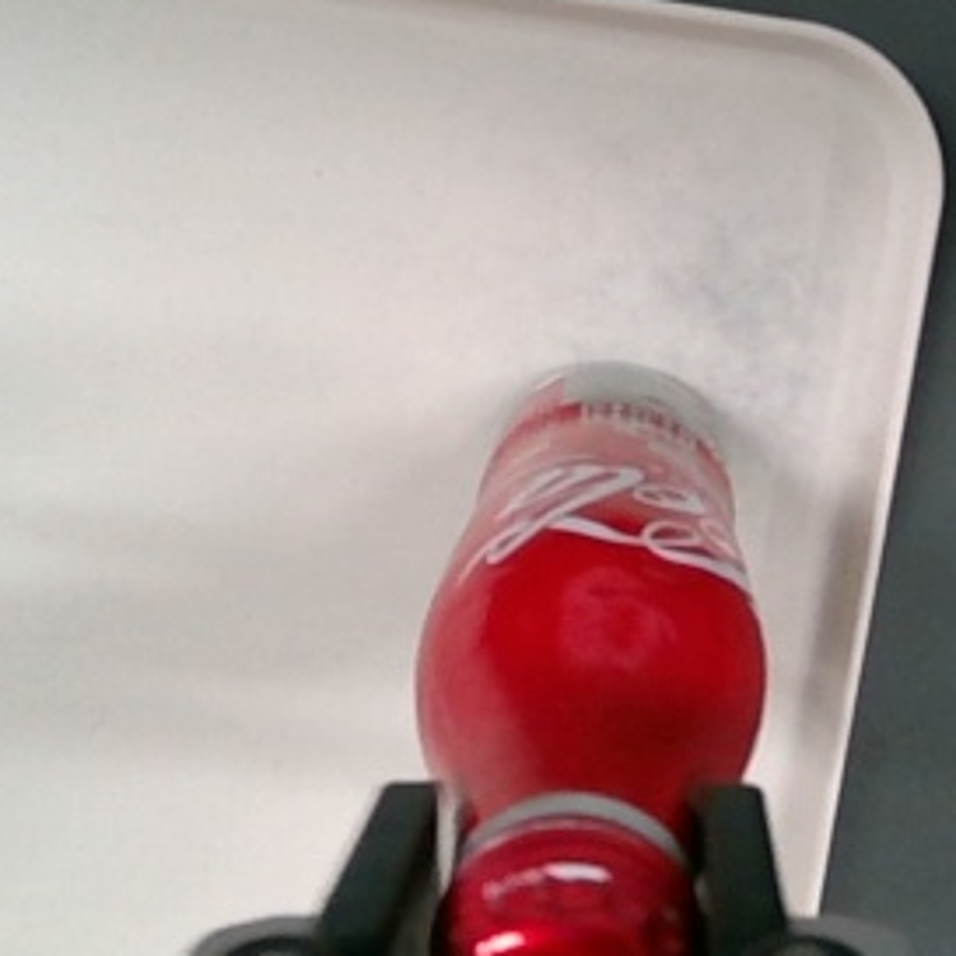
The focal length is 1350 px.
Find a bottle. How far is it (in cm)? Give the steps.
Location: (593, 660)
Edges: (428, 759), (744, 759)
Apparent size = 744 - 428 = 316 px
Actual size ≈ 3.9 cm
Distance = focal length × actual size / apparent size = 1350 × 3.9 / 316 = 16.7 cm
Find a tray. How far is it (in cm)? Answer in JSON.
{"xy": [33, 309], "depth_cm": 30.5}
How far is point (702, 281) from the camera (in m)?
0.301
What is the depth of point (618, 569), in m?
0.176
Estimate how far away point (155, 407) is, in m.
0.307
